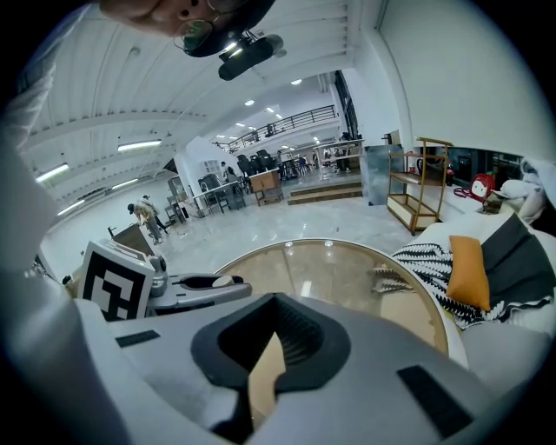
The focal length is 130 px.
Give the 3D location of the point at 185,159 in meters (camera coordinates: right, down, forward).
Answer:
(-3.017, -2.218, 3.494)

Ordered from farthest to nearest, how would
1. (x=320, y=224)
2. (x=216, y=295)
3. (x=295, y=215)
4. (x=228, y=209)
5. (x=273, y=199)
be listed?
(x=228, y=209) → (x=273, y=199) → (x=295, y=215) → (x=320, y=224) → (x=216, y=295)

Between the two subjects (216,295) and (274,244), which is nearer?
(216,295)

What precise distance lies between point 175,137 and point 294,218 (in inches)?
164.15

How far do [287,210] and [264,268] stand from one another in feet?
6.16

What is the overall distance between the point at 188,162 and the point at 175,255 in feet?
11.16

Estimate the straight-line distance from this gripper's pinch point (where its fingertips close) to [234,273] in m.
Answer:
0.37

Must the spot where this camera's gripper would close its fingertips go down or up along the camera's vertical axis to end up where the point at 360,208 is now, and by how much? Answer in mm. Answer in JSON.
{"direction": "up", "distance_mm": 314}

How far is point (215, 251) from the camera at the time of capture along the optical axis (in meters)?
1.57

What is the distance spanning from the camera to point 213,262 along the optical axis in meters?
1.32

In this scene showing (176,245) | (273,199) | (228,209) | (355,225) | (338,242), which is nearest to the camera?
(338,242)

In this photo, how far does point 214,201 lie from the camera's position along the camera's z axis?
4.02 meters

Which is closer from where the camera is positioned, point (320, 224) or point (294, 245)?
point (294, 245)

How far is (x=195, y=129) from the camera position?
9.303 ft

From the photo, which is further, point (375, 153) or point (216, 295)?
point (375, 153)

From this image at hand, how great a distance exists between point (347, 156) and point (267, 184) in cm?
187.8

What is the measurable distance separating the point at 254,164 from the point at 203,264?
304.2 cm

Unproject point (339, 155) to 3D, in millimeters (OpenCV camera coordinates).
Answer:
(1621, -1925, 3064)

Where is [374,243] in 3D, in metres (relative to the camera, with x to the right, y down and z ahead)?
(0.782, 0.132, 0.925)

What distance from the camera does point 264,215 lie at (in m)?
2.33

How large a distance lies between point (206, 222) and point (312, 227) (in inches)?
108.45

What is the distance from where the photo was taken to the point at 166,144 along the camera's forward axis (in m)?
2.95

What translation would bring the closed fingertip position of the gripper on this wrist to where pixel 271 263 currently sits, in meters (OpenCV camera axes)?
(-0.017, 0.078, 0.358)

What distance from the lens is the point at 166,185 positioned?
4131 millimetres

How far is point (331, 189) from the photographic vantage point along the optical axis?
2.40m

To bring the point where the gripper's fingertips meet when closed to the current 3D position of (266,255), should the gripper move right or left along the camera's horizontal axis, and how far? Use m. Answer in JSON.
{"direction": "left", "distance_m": 0.036}

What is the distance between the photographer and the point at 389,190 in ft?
4.14
